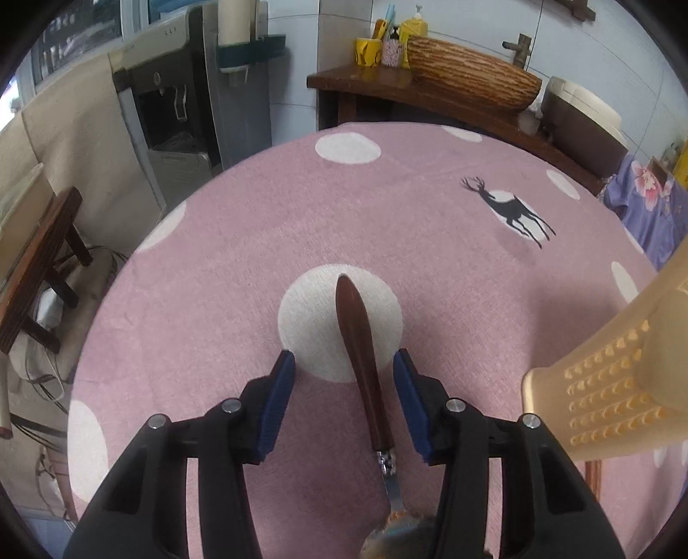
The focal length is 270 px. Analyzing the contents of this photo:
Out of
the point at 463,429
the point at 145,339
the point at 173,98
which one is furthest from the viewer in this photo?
the point at 173,98

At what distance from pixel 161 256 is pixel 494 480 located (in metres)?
0.257

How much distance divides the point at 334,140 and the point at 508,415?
0.295 m

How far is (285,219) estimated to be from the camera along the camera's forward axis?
0.184 meters

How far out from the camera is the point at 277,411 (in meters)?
0.089

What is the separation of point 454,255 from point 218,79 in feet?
2.129

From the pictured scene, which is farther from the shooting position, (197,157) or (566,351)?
(197,157)

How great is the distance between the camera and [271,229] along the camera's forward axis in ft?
0.584

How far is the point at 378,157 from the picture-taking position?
0.244 metres

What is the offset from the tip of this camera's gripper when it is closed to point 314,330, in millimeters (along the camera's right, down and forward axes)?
(-16, -12, 7)

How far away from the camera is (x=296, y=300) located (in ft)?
0.485

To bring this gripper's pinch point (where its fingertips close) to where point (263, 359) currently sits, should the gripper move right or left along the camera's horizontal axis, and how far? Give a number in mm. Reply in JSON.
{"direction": "left", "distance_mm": 41}

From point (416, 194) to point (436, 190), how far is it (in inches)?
0.94

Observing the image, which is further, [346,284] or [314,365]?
[346,284]

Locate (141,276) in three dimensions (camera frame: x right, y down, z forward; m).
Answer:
(-0.148, -0.008, 0.150)

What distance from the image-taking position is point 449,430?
0.228 ft

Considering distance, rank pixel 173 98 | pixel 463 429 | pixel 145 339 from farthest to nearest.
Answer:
pixel 173 98
pixel 145 339
pixel 463 429

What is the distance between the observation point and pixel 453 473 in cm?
5.0

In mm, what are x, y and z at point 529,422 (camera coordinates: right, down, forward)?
(60, 44, 61)

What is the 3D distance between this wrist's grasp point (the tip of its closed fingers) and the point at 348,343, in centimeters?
0.7

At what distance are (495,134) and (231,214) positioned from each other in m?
0.586

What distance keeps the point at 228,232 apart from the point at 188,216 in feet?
0.160

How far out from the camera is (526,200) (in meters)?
0.231

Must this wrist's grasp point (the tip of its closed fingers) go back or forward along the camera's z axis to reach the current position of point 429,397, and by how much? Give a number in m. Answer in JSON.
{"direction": "back", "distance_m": 0.047}

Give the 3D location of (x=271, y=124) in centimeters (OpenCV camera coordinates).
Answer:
(-24.0, -53.9, 72.3)

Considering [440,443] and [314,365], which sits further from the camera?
[314,365]

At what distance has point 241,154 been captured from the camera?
66.7 cm
